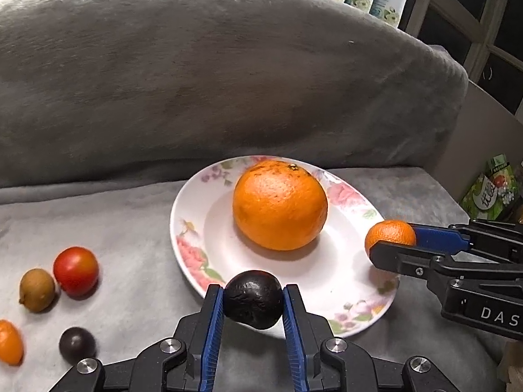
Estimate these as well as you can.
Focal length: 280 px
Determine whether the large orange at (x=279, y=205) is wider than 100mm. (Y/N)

N.

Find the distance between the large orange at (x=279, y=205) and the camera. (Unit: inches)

From the viewpoint of this photo, the large orange at (x=279, y=205) is 7.2in away.

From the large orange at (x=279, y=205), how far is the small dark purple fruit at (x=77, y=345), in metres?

The Euclidean distance from the large orange at (x=279, y=205) to the small dark purple fruit at (x=77, y=345) measures 0.153m.

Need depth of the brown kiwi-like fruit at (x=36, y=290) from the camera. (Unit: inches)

The z-distance from the camera to the brown kiwi-like fruit at (x=36, y=290) is 5.2in.

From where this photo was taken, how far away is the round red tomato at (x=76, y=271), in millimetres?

Relative to the camera, the round red tomato at (x=76, y=271) sits at a depth of 148mm.

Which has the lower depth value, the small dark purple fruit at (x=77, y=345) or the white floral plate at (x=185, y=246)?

Between the small dark purple fruit at (x=77, y=345) and the white floral plate at (x=185, y=246), the one more in the foreground is the small dark purple fruit.

